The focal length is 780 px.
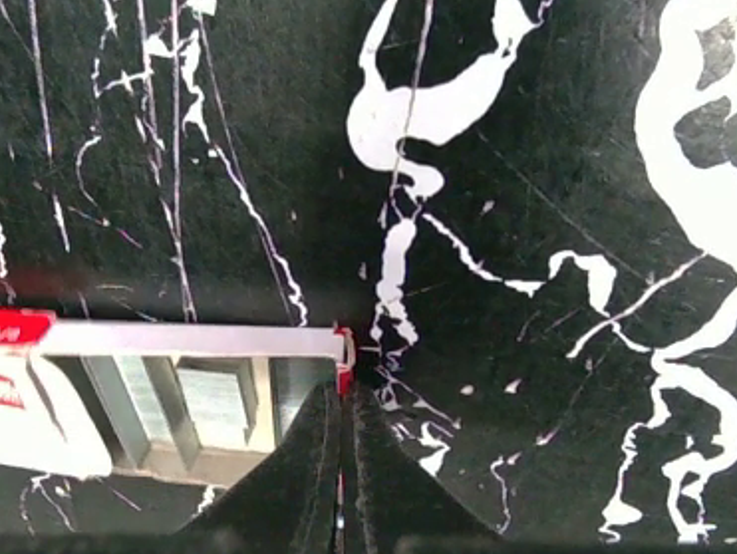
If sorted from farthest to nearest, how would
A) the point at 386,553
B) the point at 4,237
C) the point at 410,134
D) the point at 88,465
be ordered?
the point at 88,465 → the point at 4,237 → the point at 410,134 → the point at 386,553

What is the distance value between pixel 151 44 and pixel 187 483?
0.351 feet

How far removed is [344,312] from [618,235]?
0.158 feet

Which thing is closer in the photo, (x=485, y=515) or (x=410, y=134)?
(x=410, y=134)

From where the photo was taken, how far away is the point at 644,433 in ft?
0.46

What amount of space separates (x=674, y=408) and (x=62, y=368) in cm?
11.5

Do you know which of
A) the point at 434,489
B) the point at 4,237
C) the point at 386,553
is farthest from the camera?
the point at 4,237

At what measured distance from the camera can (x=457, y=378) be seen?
14.2 cm

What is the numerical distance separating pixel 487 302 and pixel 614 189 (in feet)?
0.09

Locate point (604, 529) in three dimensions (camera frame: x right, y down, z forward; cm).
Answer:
(4.8, 5.2, 15.9)

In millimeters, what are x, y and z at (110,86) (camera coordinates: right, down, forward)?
(-40, -29, 120)

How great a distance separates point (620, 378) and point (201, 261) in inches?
2.98

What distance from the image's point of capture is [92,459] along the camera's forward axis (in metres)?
0.17

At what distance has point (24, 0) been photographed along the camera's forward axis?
0.12 metres

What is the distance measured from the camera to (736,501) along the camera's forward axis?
0.15m

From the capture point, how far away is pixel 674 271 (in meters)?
0.12

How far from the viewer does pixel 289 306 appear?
0.460 feet

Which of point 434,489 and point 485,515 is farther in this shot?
point 485,515

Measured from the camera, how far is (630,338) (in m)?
0.13

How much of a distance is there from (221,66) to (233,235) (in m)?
0.03

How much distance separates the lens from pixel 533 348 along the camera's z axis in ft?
0.44

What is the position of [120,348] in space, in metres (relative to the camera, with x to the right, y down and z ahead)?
(-0.048, 0.014, 0.148)

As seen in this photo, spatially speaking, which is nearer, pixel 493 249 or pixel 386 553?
pixel 386 553
